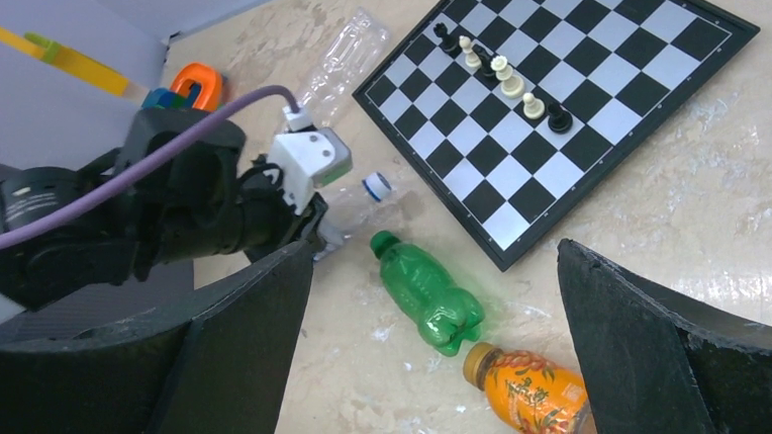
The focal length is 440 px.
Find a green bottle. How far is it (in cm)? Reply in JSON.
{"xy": [444, 308], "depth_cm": 38.8}
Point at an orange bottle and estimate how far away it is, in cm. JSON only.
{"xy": [536, 393], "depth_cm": 33.5}
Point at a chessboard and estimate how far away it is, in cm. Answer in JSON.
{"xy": [613, 41], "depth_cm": 43.8}
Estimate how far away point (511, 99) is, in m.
0.470
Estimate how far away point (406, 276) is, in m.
0.431
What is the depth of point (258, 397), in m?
0.107
